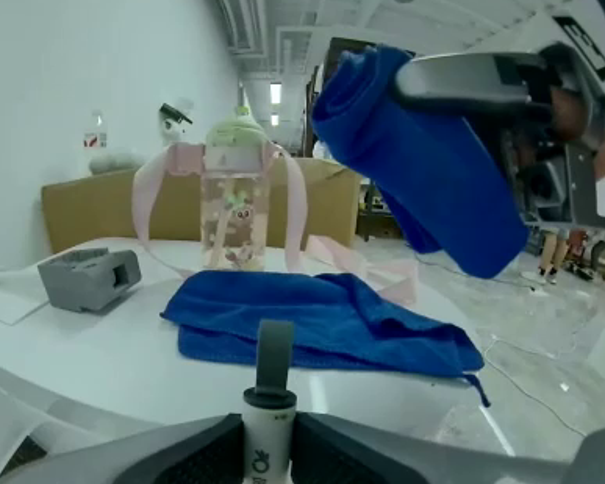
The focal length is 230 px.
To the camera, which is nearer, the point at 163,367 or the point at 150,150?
the point at 163,367

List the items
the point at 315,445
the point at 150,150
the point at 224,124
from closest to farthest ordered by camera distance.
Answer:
the point at 315,445 → the point at 224,124 → the point at 150,150

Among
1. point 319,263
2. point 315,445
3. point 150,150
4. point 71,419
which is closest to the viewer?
point 315,445

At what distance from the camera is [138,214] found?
21.9 centimetres

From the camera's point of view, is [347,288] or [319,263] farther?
[319,263]

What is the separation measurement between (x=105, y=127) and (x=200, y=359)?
2.664 ft

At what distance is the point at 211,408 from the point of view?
0.111 m

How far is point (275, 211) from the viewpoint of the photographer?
512 millimetres

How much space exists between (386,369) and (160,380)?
0.168 m

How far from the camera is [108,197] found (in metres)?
0.460

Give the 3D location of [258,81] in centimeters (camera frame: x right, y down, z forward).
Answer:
(-69.3, -292.4, 400.4)

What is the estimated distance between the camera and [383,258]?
2.276 metres

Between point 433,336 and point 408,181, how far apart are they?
0.145 meters

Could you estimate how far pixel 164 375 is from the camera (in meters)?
0.127

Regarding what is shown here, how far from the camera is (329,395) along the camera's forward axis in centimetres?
13.4

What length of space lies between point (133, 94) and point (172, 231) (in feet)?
3.119

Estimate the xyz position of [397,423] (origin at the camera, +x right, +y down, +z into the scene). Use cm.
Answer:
(6.4, 10.9, 11.6)

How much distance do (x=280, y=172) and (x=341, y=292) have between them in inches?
12.85

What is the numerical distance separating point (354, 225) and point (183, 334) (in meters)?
0.463

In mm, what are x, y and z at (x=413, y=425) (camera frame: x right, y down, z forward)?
(76, 111, 116)

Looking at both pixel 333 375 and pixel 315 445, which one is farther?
pixel 333 375

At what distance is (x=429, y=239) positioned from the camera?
16.9 cm

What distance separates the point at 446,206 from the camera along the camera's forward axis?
145mm
